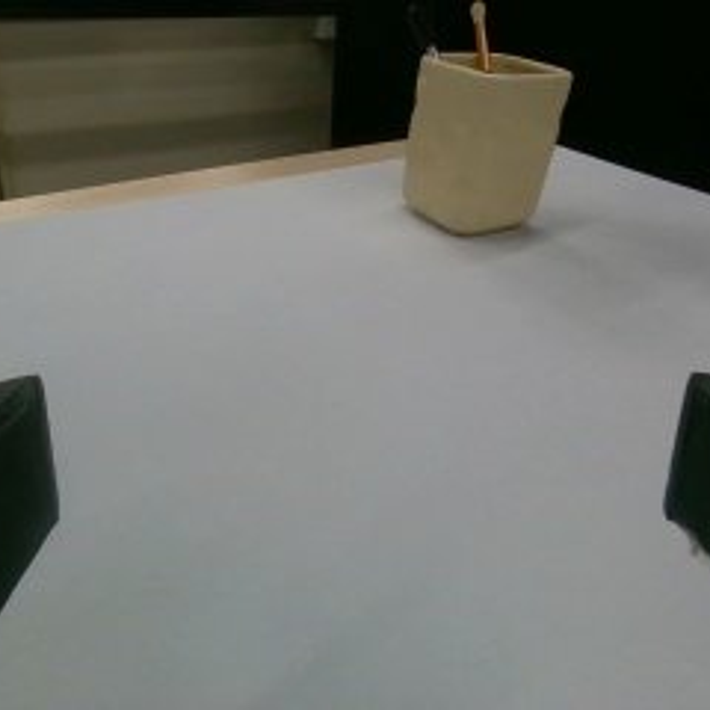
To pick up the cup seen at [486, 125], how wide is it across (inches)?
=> Roughly 4 in.
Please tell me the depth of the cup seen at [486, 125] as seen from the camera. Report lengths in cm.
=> 42 cm from the camera.
